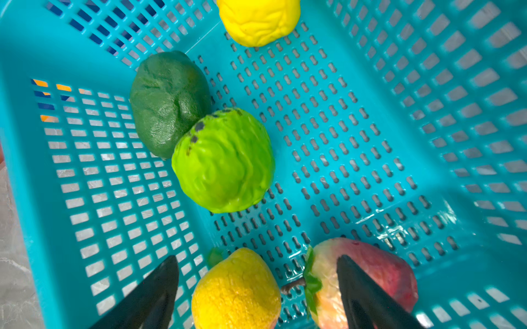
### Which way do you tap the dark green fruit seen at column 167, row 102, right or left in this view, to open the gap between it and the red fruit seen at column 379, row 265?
Left.

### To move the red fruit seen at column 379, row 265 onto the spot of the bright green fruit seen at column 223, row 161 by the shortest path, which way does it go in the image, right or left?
Left.

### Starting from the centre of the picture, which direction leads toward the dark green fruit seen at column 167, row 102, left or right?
Left.

